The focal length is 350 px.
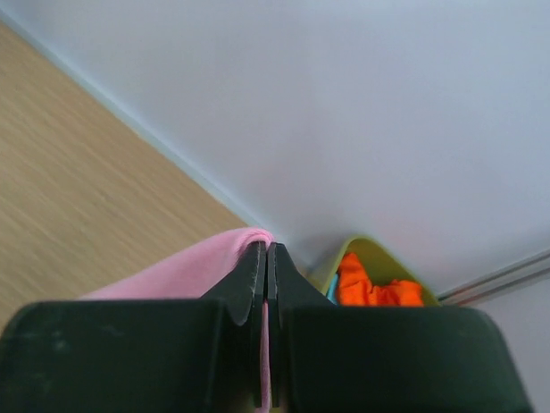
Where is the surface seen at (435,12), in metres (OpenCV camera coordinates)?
(0.211, -0.256, 0.458)

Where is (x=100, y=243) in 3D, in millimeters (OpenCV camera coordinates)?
(-288, 61, 572)

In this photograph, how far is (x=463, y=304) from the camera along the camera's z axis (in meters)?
0.68

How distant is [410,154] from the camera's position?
57.7 centimetres

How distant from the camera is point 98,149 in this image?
2.176 ft

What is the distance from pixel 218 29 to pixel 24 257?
1.520 feet

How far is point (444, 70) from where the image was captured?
0.49 metres

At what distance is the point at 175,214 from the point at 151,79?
273 mm

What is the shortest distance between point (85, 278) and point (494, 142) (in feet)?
2.14

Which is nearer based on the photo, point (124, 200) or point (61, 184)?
point (61, 184)

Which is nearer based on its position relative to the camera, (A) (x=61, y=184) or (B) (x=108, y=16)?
(A) (x=61, y=184)

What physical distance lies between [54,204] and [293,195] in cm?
42.7

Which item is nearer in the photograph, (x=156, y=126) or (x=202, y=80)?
(x=202, y=80)

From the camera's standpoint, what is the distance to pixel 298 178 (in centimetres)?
69.0

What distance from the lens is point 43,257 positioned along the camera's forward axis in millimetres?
516

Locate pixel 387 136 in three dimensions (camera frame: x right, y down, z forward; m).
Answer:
(0.185, -0.115, 0.576)

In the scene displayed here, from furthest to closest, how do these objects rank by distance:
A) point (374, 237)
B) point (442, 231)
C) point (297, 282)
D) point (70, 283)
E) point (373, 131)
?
1. point (374, 237)
2. point (442, 231)
3. point (373, 131)
4. point (70, 283)
5. point (297, 282)

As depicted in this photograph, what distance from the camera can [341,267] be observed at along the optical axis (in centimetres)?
66.9

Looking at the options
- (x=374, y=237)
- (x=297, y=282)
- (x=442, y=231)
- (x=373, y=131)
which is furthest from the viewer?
(x=374, y=237)

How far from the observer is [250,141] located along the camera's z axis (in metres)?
0.69

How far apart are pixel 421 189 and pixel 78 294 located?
1.895ft

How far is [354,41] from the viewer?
0.51 meters

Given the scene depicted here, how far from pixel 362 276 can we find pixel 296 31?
0.45m
